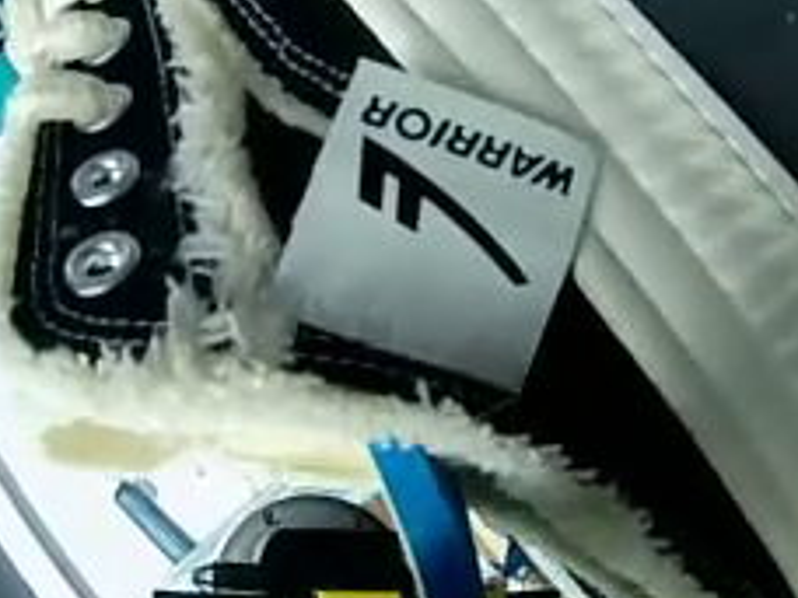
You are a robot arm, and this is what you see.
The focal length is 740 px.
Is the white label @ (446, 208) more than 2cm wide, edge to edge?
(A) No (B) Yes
B
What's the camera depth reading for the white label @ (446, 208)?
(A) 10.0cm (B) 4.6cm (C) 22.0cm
A
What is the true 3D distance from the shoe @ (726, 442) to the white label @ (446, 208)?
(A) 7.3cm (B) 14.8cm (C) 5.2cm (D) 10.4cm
C
